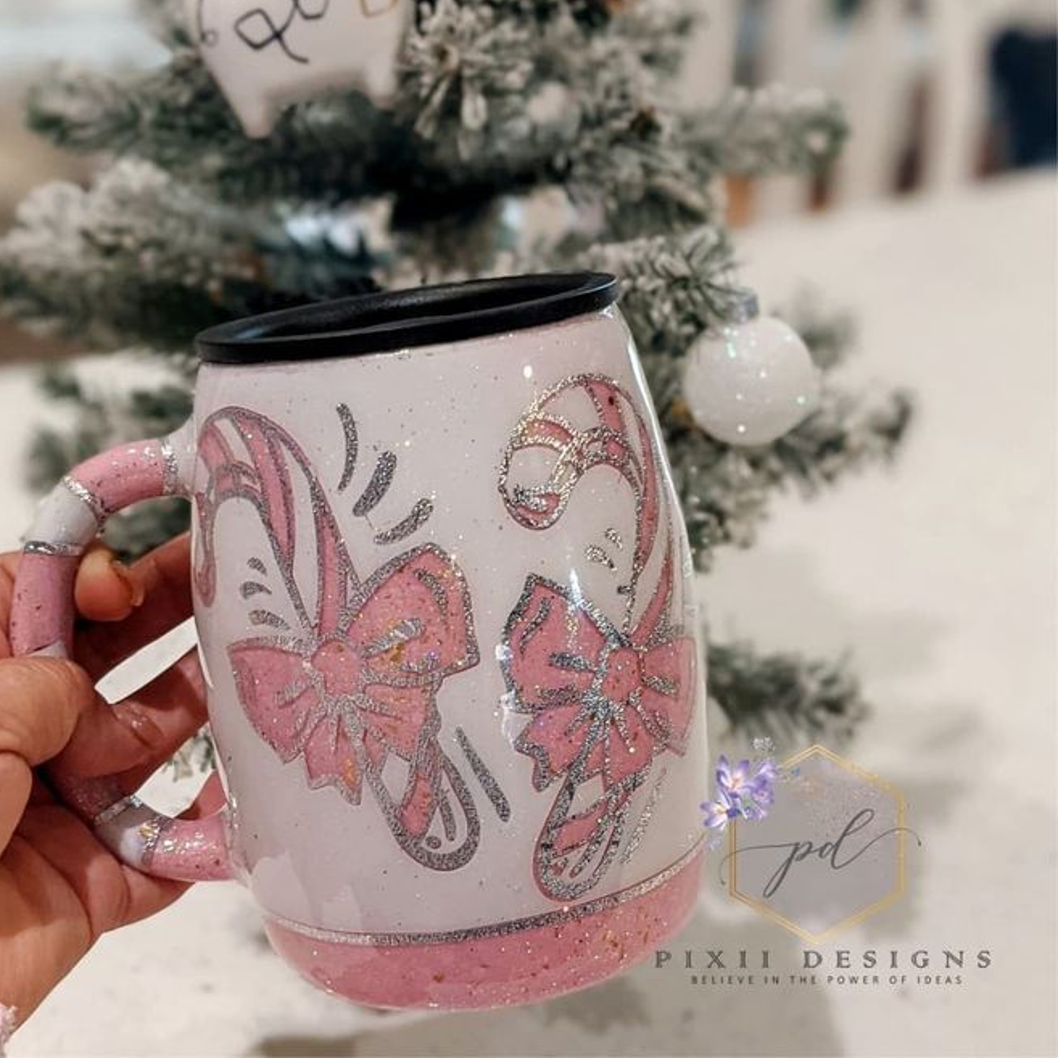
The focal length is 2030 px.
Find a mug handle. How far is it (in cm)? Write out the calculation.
Pixel: (55, 641)
Opposite edges: (84, 464), (148, 873)
Apparent size = √((148 - 84)² + (873 - 464)²) = 414 px
Physical size ≈ 8.2 cm
Depth = focal length × physical size / apparent size = 2030 × 8.2 / 414 = 40.2 cm
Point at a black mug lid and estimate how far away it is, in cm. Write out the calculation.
Pixel: (409, 318)
Opposite edges: (197, 347), (615, 289)
Apparent size = √((615 - 197)² + (347 - 289)²) = 422 px
Physical size ≈ 7.9 cm
Depth = focal length × physical size / apparent size = 2030 × 7.9 / 422 = 38.0 cm
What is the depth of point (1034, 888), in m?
0.469
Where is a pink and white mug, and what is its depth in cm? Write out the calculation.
Pixel: (425, 643)
Opposite edges: (355, 301), (496, 1004)
Apparent size = √((496 - 355)² + (1004 - 301)²) = 717 px
Physical size ≈ 13.0 cm
Depth = focal length × physical size / apparent size = 2030 × 13.0 / 717 = 36.8 cm
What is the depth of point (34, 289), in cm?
50.1
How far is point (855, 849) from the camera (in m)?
0.442
